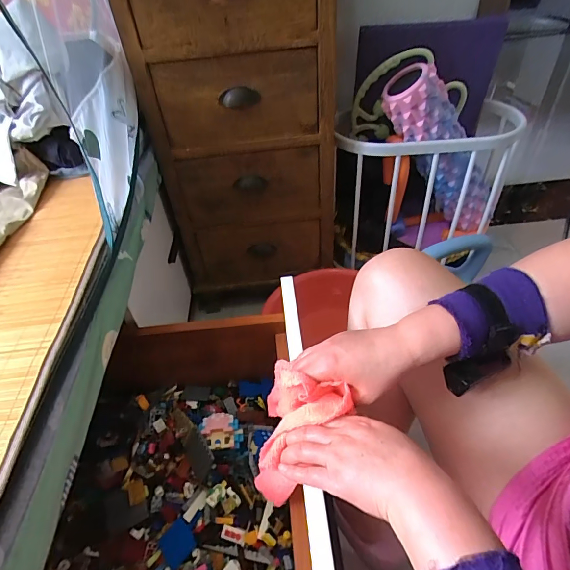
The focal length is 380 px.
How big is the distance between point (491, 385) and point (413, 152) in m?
0.557

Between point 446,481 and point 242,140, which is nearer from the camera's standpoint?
point 446,481

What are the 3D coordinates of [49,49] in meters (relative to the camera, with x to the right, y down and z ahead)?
(-0.363, -0.363, 0.586)

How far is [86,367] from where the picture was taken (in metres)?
0.435

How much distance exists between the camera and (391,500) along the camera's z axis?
291 mm

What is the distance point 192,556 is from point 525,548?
1.375 feet

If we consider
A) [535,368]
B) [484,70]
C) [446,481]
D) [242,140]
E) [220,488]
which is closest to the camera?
[446,481]

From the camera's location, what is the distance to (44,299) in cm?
47.0

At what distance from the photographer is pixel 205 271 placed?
1020 mm

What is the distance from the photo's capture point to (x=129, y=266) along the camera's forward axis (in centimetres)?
58.5

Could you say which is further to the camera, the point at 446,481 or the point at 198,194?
the point at 198,194

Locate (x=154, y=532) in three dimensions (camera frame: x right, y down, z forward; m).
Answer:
(-0.195, 0.369, 0.566)

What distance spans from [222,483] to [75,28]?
3.305 feet

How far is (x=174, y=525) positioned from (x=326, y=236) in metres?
0.690

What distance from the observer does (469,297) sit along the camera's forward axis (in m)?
0.384

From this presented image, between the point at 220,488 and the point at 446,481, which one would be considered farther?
the point at 220,488

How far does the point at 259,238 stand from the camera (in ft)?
3.163

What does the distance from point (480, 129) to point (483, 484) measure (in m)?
0.897

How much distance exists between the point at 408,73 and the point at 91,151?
64.5cm

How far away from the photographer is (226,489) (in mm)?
555

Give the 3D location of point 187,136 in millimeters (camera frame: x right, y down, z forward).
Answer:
(-196, -301, 770)

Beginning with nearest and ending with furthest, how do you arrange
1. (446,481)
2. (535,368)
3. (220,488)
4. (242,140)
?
(446,481) < (535,368) < (220,488) < (242,140)

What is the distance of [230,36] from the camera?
2.172ft
